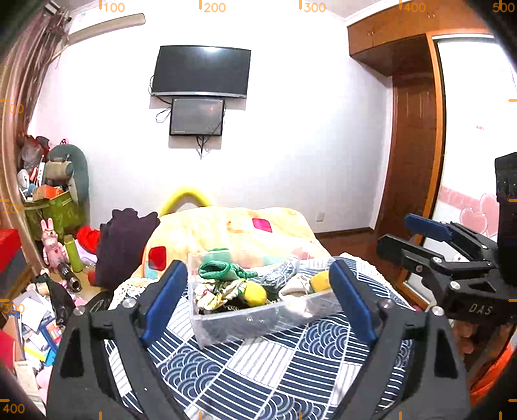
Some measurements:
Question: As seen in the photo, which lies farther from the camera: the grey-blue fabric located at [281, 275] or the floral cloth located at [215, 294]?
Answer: the grey-blue fabric

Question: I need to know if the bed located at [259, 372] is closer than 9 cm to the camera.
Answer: no

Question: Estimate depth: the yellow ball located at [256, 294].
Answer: 27.8 cm

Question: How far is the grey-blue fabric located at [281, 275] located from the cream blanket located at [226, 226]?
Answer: 47.5 cm

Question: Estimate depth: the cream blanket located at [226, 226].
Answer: 78.1 cm

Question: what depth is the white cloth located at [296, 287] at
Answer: 28.9 cm

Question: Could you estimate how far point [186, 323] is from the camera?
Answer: 27.0 cm

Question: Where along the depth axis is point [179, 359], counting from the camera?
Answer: 20.2 cm

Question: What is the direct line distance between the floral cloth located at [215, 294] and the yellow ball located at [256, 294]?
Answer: 6.2 cm

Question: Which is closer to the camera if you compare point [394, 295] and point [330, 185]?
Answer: point [394, 295]

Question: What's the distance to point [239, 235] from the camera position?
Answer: 73.9 cm

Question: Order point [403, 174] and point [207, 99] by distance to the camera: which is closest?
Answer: point [207, 99]

